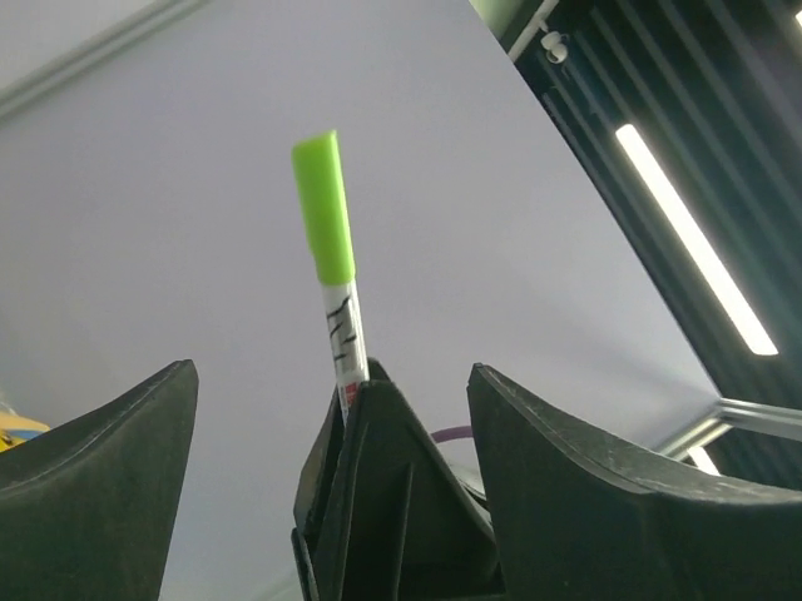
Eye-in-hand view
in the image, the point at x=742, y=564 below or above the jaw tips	Below.
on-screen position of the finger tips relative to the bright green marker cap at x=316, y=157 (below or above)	Below.
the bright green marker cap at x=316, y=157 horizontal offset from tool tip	0.5 cm to the left.
